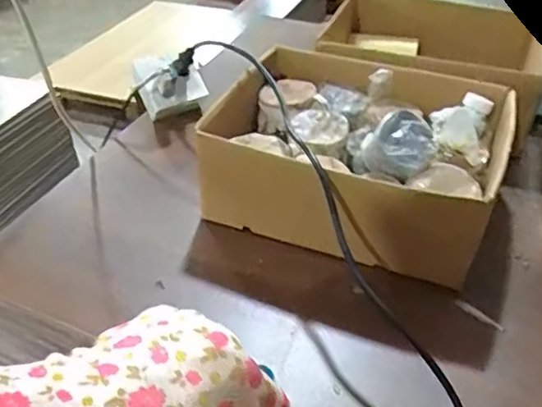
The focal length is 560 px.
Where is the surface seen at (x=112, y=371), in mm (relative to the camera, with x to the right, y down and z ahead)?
(-68, 72, 243)

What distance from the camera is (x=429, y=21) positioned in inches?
35.45

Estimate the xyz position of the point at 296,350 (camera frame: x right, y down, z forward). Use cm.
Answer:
(2.4, 13.9, 53.2)

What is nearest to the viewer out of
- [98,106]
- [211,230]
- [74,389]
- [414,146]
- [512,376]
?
[74,389]

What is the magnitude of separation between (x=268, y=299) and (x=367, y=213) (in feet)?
0.446

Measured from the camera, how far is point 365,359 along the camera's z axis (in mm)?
537

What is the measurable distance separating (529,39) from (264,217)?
0.541 metres

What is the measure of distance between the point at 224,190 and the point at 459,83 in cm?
32.2

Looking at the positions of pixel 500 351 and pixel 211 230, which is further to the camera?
pixel 211 230

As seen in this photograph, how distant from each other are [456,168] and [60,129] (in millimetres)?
1073

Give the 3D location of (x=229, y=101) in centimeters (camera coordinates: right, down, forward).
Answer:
(-4.8, -12.0, 65.9)

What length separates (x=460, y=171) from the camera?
0.611 meters

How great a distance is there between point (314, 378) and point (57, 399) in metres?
0.319

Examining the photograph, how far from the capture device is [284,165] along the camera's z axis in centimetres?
61.4

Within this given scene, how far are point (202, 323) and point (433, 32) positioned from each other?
0.773 metres

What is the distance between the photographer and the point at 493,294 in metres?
0.588

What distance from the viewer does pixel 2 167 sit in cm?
128.9

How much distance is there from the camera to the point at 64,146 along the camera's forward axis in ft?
4.672

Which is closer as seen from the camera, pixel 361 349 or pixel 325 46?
pixel 361 349

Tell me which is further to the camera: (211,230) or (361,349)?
(211,230)

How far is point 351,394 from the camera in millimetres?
505

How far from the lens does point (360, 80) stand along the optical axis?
0.775 m

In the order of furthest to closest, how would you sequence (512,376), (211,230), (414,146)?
(211,230), (414,146), (512,376)
